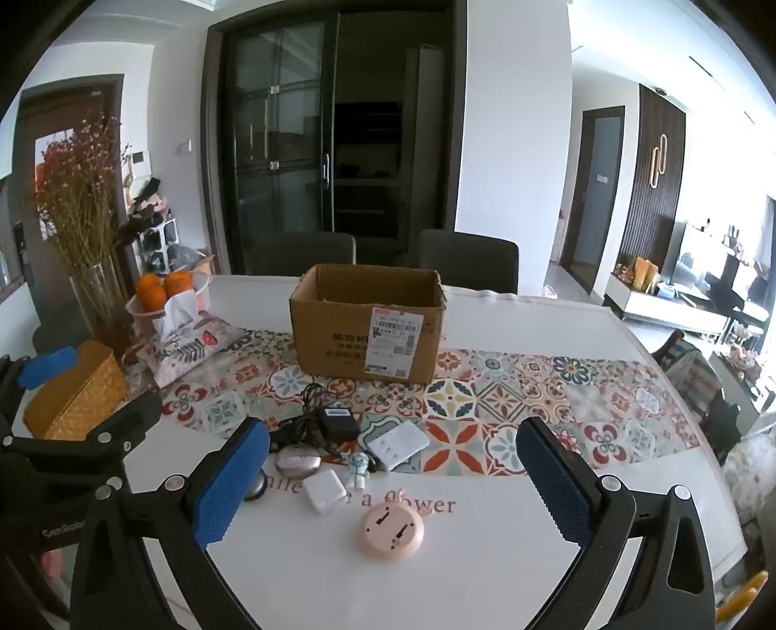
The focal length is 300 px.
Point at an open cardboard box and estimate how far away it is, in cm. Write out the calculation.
Pixel: (368, 323)
Opposite edges: (290, 316), (441, 328)
Span in pixels = √((441 - 290)² + (328 - 316)²) = 151 px
True span ≈ 23.3 cm
Depth = focal length × true span / span in pixels = 300 × 23.3 / 151 = 46.3 cm
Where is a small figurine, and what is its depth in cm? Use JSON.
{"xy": [358, 472], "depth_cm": 34.8}
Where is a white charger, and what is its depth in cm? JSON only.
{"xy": [324, 490], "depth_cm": 31.3}
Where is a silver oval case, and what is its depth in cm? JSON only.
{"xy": [297, 462], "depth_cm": 34.3}
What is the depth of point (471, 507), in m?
0.325
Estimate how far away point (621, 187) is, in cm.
197.3
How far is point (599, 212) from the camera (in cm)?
280.7
